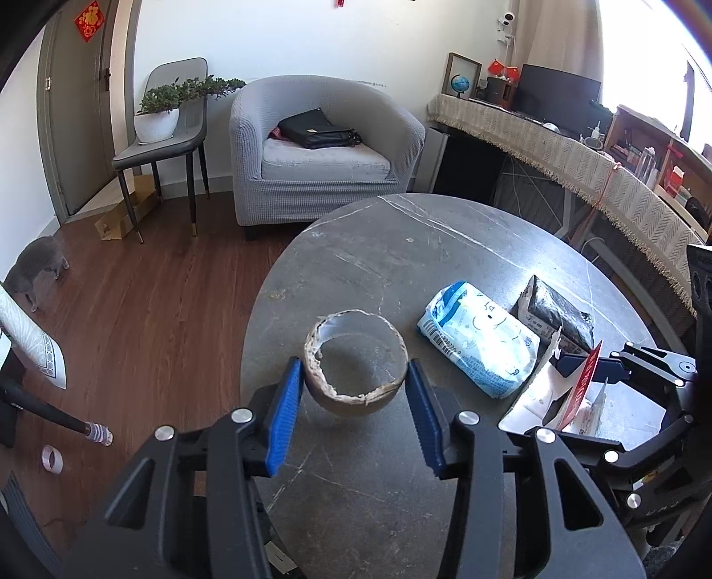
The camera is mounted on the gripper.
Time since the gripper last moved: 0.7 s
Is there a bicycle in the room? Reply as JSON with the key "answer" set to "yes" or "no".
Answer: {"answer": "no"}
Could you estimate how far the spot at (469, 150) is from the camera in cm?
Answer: 126.5
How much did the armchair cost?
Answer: I can't tell the armchair's price from a photo.
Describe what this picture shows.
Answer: A black gripper holds a ring over a round grey table with a few packets on it, in a room with an armchair, a potted plant on a chair and a long desk by the window.
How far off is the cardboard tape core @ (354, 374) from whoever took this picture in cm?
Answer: 13.9
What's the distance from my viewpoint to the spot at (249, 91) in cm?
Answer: 79.6
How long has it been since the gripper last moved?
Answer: It has been 0.7 s since the gripper last moved.
